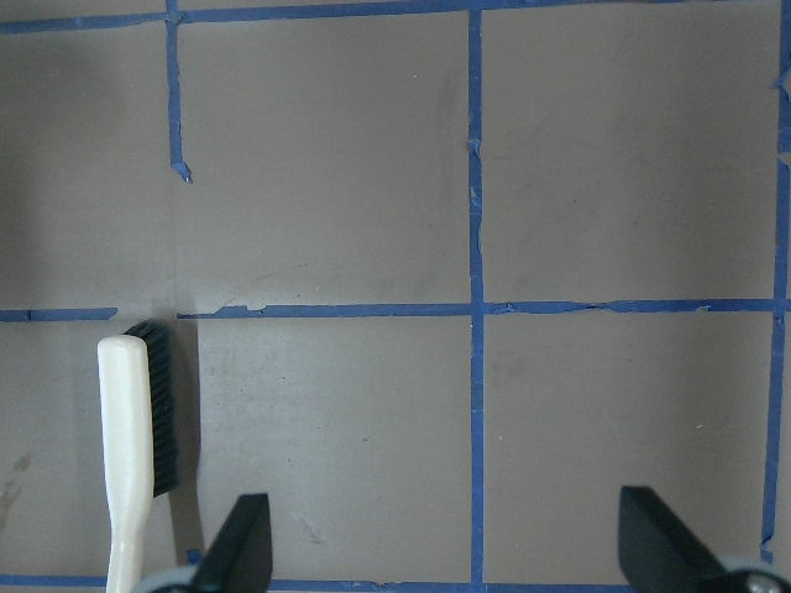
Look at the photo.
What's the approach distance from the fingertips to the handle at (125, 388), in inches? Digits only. 10.5
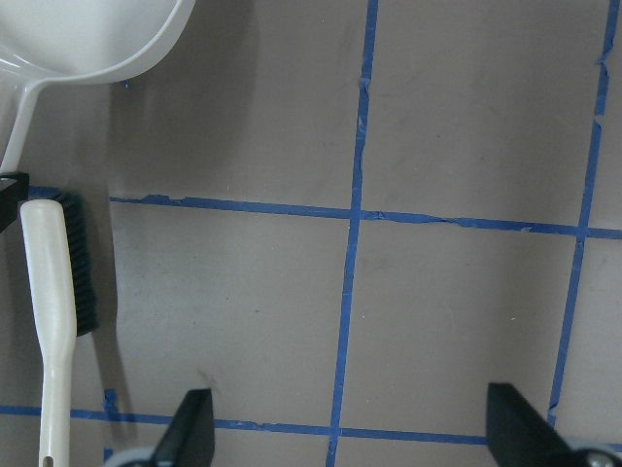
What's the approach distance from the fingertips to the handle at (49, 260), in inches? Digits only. 9.8
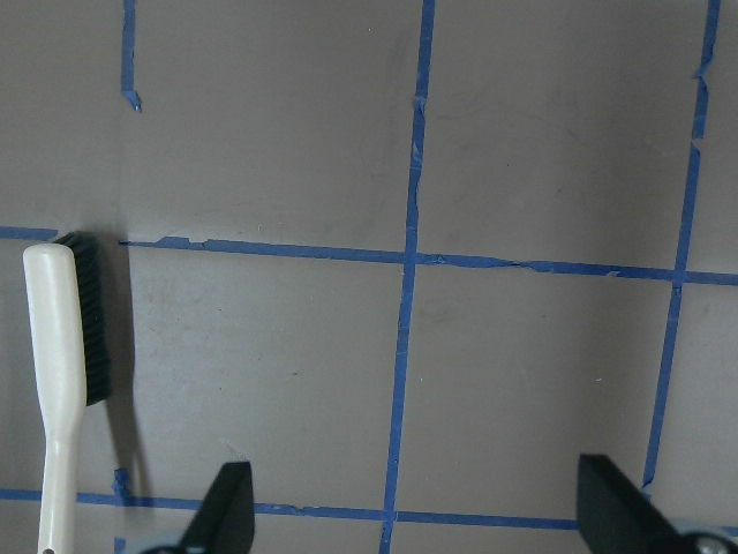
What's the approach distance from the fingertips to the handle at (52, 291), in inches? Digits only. 9.8
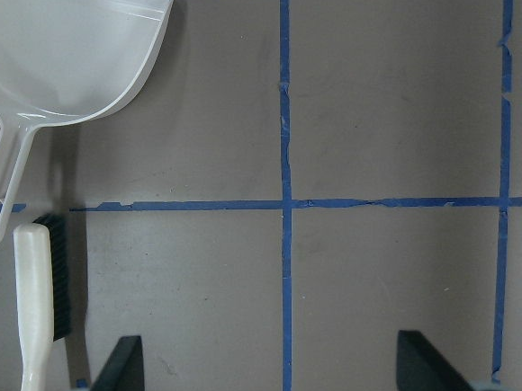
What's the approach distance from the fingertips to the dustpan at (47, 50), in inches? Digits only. 12.9
